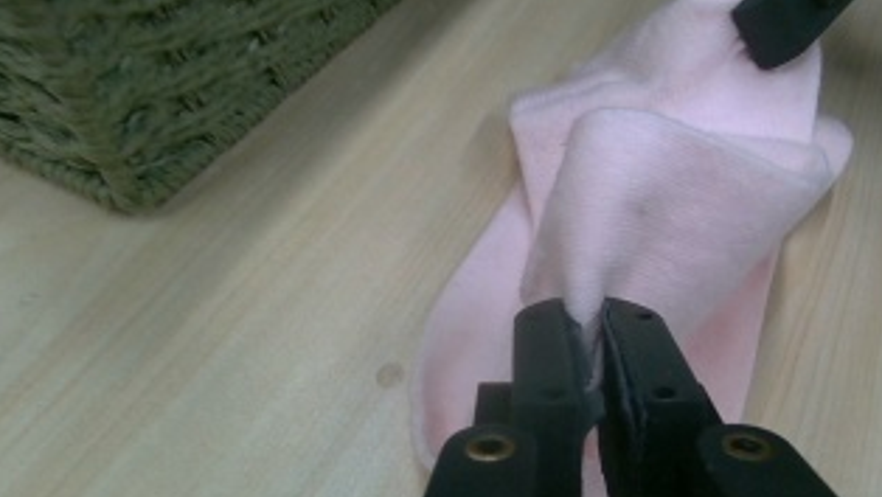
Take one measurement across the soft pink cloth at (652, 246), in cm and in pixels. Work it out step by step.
Actual size: about 7.7 cm
Edges: (515, 189), (764, 292)
Size in the image = sqrt((764 - 515)^2 + (292 - 189)^2) = 269 px
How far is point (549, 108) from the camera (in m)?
0.18
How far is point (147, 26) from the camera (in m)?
0.13
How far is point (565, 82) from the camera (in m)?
0.20
